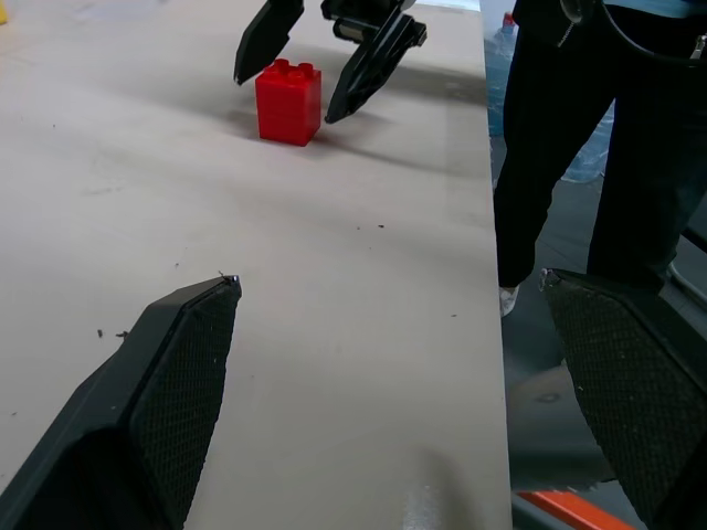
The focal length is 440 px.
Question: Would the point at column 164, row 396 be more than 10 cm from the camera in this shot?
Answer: Nope.

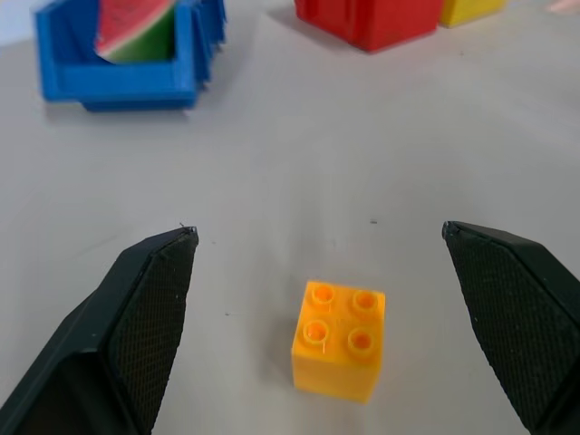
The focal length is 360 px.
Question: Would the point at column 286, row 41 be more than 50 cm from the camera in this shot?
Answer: Nope.

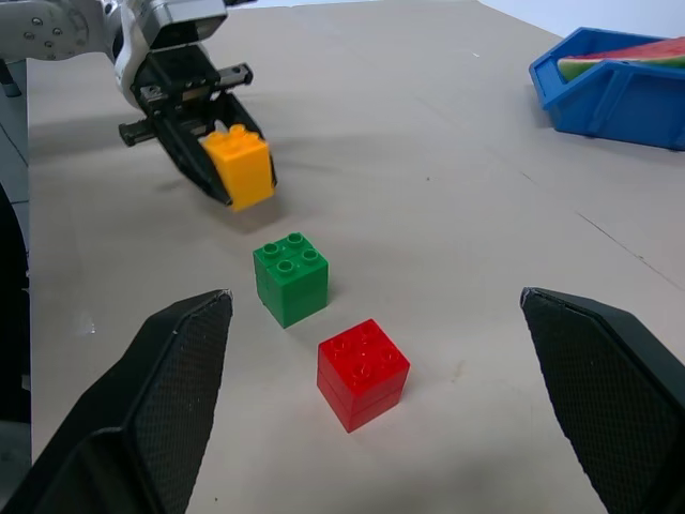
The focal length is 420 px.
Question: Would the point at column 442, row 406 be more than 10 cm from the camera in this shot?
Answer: Yep.

